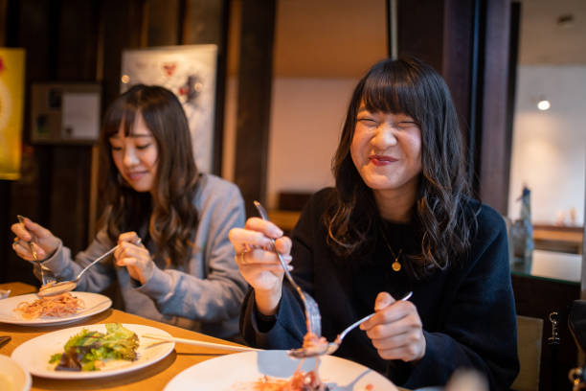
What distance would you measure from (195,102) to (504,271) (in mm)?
2307

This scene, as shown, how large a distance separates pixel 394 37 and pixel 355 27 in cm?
363

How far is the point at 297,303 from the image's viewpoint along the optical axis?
114cm

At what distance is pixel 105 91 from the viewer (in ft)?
10.0

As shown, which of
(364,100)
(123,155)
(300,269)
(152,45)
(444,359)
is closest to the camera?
(444,359)

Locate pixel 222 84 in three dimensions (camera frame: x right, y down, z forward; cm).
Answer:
(-50, -79, 281)

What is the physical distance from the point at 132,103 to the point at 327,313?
3.54 feet

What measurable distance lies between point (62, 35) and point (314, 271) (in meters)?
3.14

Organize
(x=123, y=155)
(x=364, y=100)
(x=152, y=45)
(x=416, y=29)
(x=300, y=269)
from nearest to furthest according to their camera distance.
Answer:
(x=364, y=100)
(x=300, y=269)
(x=123, y=155)
(x=416, y=29)
(x=152, y=45)

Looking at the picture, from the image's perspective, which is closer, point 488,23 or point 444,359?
point 444,359

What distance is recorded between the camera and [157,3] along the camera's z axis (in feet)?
9.78

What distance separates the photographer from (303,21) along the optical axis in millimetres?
5207

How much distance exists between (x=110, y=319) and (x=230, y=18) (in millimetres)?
2494

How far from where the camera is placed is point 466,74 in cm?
180

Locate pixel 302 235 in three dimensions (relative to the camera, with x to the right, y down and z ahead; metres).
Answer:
(0.03, 0.14, 1.33)

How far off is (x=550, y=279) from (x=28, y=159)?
3.67 m

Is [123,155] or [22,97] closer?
[123,155]

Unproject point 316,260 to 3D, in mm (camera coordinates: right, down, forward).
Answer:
(76, 210, 1273)

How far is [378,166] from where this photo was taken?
1037 millimetres

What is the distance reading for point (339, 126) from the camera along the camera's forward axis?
126 cm

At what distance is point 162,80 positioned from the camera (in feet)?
9.31

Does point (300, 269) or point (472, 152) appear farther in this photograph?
point (472, 152)

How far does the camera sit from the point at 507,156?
3.66 m
